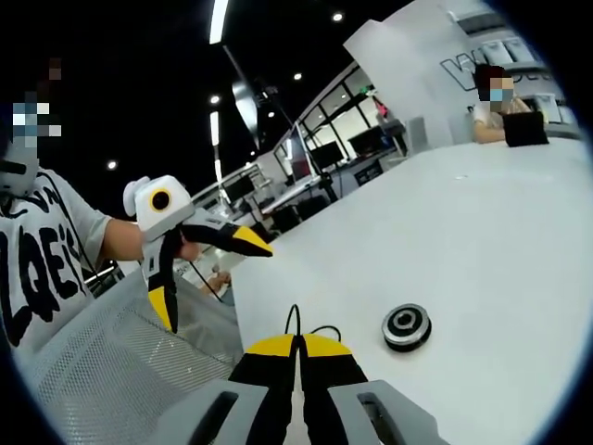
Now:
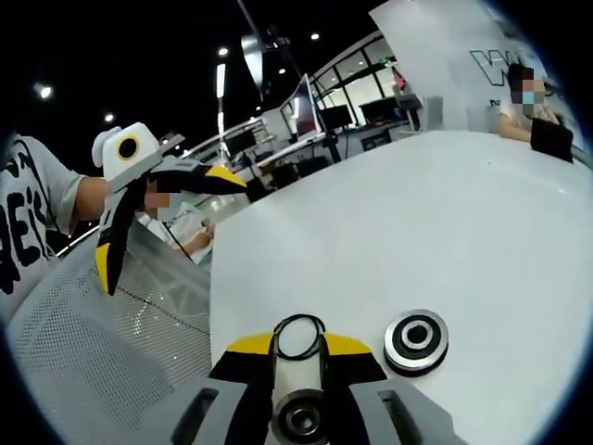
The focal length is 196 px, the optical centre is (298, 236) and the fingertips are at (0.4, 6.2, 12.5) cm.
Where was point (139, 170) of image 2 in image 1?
[173, 221]
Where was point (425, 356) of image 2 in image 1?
[412, 332]
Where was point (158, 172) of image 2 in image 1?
[189, 225]
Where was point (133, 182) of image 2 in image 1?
[168, 232]
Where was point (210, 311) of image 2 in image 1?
[242, 341]
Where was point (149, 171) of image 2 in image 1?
[181, 222]
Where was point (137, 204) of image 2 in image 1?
[174, 253]
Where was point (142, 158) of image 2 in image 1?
[175, 211]
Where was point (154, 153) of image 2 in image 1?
[186, 206]
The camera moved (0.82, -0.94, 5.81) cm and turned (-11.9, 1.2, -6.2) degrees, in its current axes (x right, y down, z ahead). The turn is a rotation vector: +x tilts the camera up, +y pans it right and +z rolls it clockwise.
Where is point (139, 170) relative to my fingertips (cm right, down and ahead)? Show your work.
Match in image 1: (173, 221)
Lens distortion: too large to triangulate
Depth ≈ 16.4 cm
Right of the camera ≈ -18.6 cm
Down from the camera ≈ -7.8 cm
Offset = (right, down, depth) − fingertips = (-18.6, -7.8, 16.4) − (0.4, 6.2, 12.5) = (-19.0, -14.0, 3.9) cm
Would closing now pinch that exact spot? no
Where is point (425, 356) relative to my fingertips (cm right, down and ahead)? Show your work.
Match in image 1: (412, 332)
Lens distortion: too large to triangulate
Depth ≈ 7.6 cm
Right of the camera ≈ 7.0 cm
Down from the camera ≈ 6.6 cm
Offset = (right, down, depth) − fingertips = (7.0, 6.6, 7.6) − (0.4, 6.2, 12.5) = (6.6, 0.4, -4.9) cm
Would closing now pinch that exact spot? no
